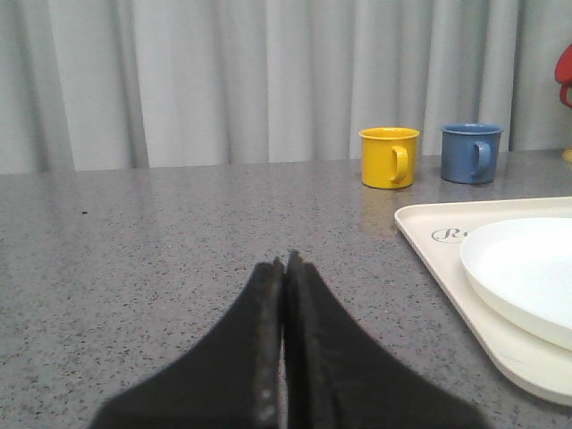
Prompt: What's the camera depth reading for the point at column 39, row 323? I need it in cm.
Response: 30.2

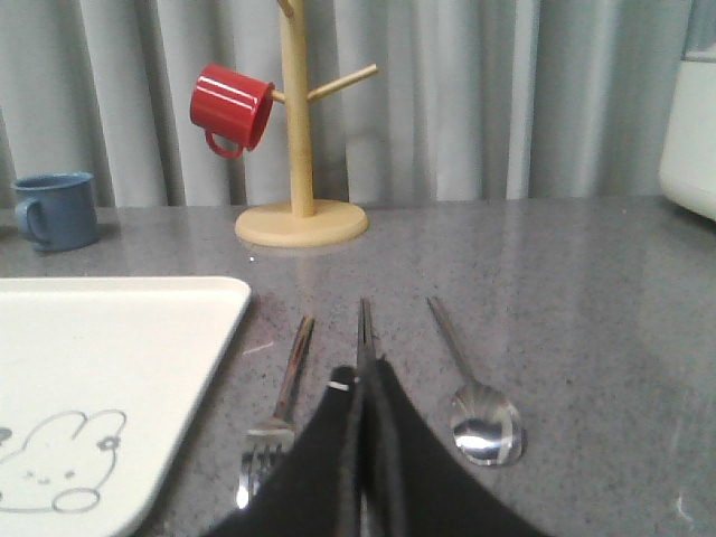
Prompt: What's the camera depth reading for the point at column 487, row 173? I need it in cm.
Response: 71.7

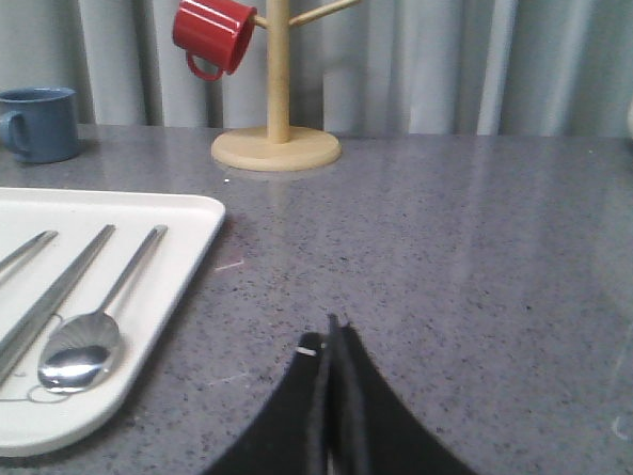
Prompt: What's the camera depth reading for the point at column 469, row 83? I need it in cm.
Response: 67.9

